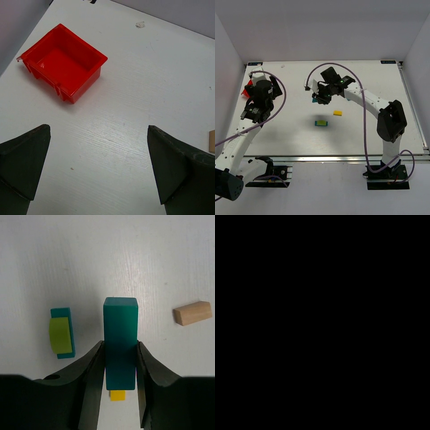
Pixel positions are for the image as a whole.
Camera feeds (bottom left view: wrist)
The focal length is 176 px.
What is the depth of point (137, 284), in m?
0.269
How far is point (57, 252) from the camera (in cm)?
24.5
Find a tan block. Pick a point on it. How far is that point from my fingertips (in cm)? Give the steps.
Where the fingertips would meet: at (121, 344), depth ≈ 14.9 cm
Tan block: at (192, 313), depth ≈ 26.4 cm
Ahead = object depth − fingertip depth = 26.4 − 14.9 = 11.5 cm
Right of the fingertips ≈ 10.2 cm
Down from the fingertips ≈ -3.4 cm
Total distance = √(ahead² + right² + down²) = √(11.5² + 10.2² + (-3.4)²) = 15.7 cm
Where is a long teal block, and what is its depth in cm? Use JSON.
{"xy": [120, 318], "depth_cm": 12.8}
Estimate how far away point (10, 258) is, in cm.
23.8
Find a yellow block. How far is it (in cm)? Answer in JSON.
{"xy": [118, 395], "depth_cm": 28.7}
